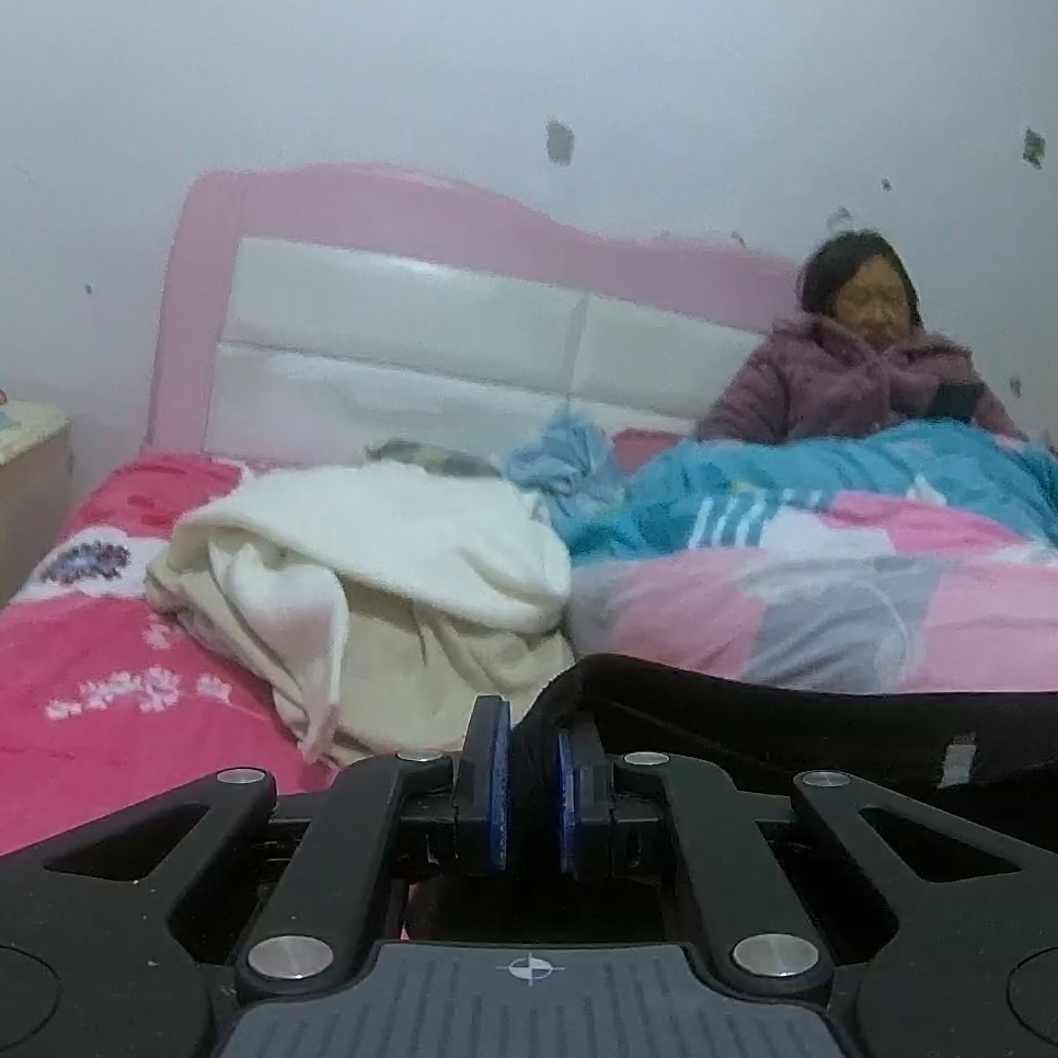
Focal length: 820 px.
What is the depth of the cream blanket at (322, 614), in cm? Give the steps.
Actual span: about 39.0 cm
Opposite edges: (187, 626), (568, 595)
Span in the image = sqrt((568 - 187)^2 + (626 - 595)^2) = 382 px
Distance = focal length * actual span / span in the image = 820 * 39.0 / 382 = 83.7 cm
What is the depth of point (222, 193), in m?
1.27
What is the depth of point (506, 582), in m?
0.79
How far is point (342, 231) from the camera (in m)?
1.32
